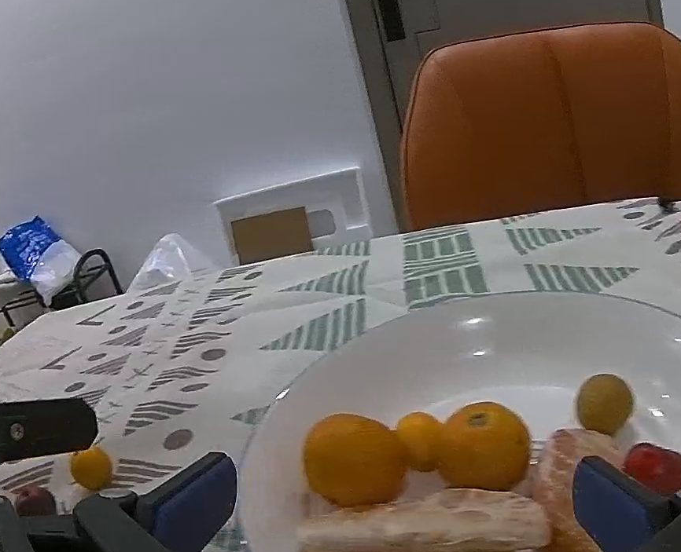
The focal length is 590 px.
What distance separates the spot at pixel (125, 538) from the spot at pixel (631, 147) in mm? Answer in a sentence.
It comes to 793 millimeters.
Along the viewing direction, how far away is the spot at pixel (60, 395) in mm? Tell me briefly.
Maybe 422 millimeters.
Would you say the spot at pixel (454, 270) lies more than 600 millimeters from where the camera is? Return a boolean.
False
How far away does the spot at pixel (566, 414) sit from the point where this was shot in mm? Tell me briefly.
About 250 millimeters.
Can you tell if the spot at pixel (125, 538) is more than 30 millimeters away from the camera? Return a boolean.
True
